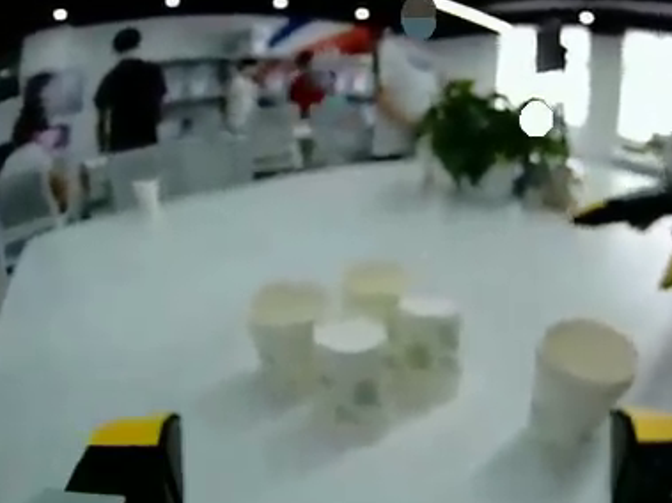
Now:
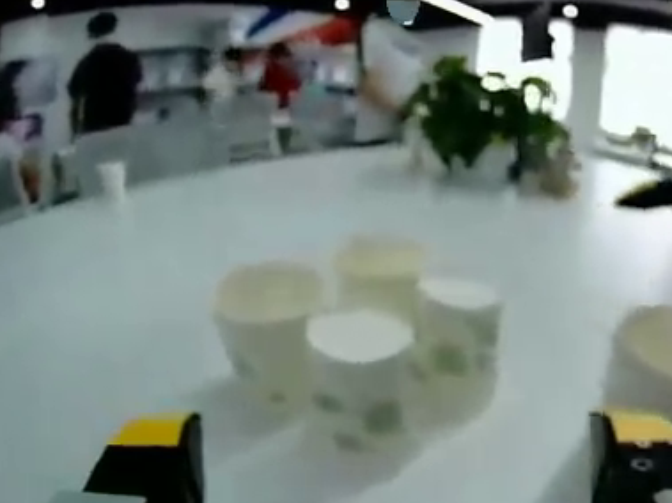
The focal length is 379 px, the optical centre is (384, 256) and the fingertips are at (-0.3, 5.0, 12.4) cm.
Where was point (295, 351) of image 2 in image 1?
[306, 348]
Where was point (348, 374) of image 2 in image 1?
[341, 364]
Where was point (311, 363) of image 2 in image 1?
[316, 357]
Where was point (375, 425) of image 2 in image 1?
[361, 401]
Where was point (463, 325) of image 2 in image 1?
[428, 330]
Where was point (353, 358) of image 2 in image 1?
[343, 351]
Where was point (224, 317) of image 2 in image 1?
[255, 324]
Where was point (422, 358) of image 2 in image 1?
[399, 355]
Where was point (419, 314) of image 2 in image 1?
[395, 321]
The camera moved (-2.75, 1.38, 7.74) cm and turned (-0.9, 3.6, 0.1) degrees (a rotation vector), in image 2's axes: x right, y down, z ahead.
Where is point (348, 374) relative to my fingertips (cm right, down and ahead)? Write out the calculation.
Same point in image 1: (341, 364)
Lens distortion: small
With the camera's turn undone = (341, 364) rotated by (0.9, -3.6, -0.1) degrees = (317, 359)
Disparity in x = 317 - 348 = -31 px
Pixels from centre = 317 - 384 = -67 px
Depth = (focal length · move right - pixels from centre · move ahead) / disparity = (379 · (-2.75) - (-67) · 7.74) / (-31) = (-1042.25 - (-518.58)) / (-31) = -523.67 / (-31) = 16.9 cm
Right of the camera ≈ -1.7 cm
Down from the camera ≈ 5.4 cm
From the fingertips = (right, down, depth) - fingertips = (-1.7, 5.4, 16.9) - (-0.3, 5.0, 12.4) = (-1.4, 0.4, 4.5) cm
Is that point where the fingertips would close? no
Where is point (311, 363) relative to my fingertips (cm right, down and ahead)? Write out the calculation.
Same point in image 1: (316, 357)
Lens distortion: small
With the camera's turn undone = (316, 357) rotated by (0.9, -3.6, -0.1) degrees = (292, 352)
Disparity in x = 292 - 311 = -19 px
Pixels from centre = 292 - 384 = -92 px
Depth = (focal length · move right - pixels from centre · move ahead) / disparity = (379 · (-2.75) - (-92) · 7.74) / (-19) = (-1042.25 - (-712.08)) / (-19) = -330.17 / (-19) = 17.4 cm
Right of the camera ≈ -3.5 cm
Down from the camera ≈ 5.1 cm
From the fingertips = (right, down, depth) - fingertips = (-3.5, 5.1, 17.4) - (-0.3, 5.0, 12.4) = (-3.2, 0.1, 5.0) cm
Is that point where the fingertips would close? no
